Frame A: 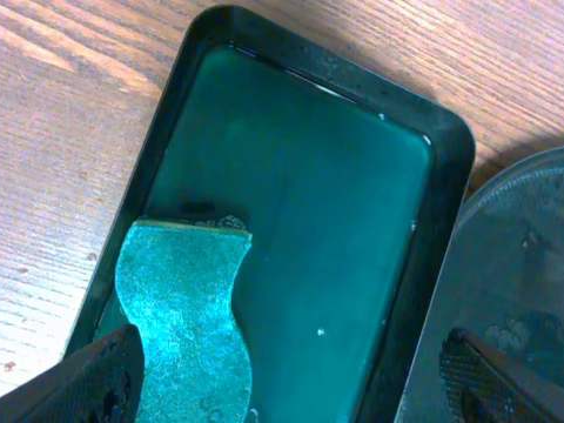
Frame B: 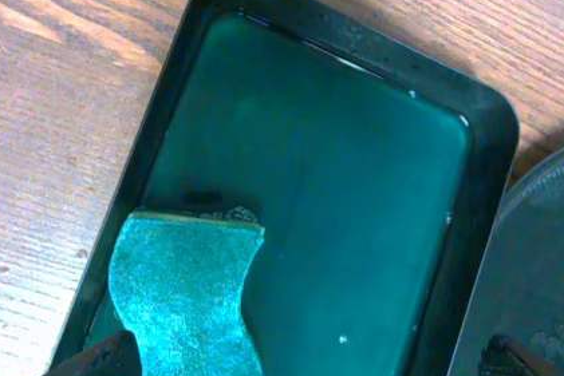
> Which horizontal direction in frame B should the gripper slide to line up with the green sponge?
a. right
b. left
b
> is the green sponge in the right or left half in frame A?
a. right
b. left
b
